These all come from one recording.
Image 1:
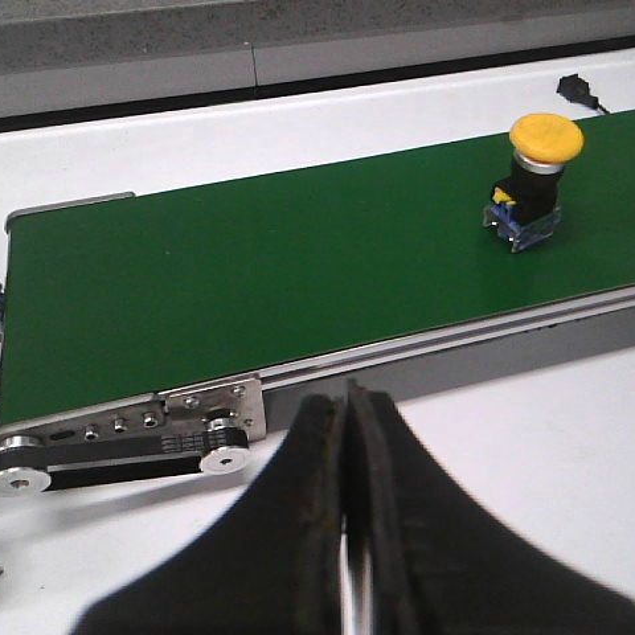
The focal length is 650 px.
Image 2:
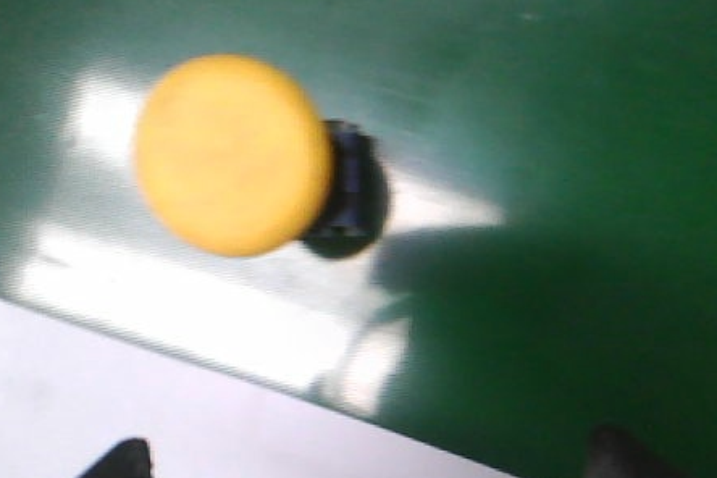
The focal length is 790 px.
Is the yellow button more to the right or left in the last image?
left
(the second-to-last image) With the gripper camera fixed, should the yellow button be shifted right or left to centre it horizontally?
left
